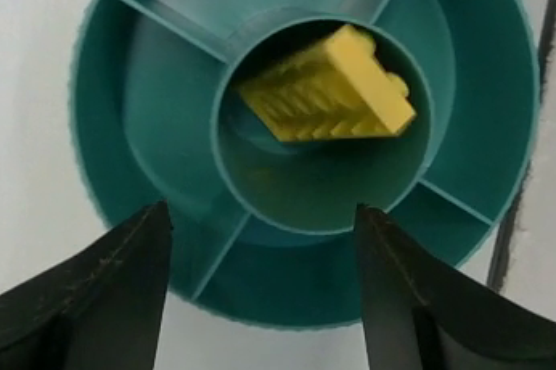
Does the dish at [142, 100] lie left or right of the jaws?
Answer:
left
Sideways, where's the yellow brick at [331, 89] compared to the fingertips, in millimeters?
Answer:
20 to the right
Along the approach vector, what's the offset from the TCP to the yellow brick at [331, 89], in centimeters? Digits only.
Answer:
4.9
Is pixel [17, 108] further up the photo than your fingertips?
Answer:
yes
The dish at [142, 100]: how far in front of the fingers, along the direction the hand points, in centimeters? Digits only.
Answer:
9.9
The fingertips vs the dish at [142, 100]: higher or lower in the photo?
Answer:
lower
